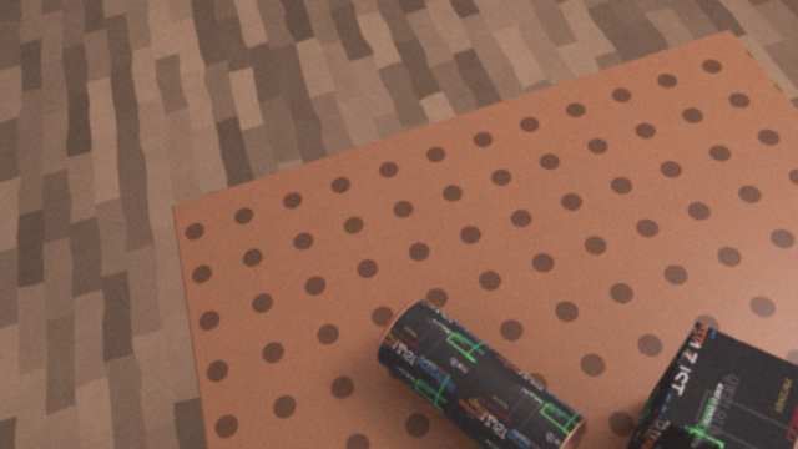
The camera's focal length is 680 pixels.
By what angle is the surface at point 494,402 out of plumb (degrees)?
77
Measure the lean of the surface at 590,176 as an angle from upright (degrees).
90
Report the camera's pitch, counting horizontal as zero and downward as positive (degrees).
58
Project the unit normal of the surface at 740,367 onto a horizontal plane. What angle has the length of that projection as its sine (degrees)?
0
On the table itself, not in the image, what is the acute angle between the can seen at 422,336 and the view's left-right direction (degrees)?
42
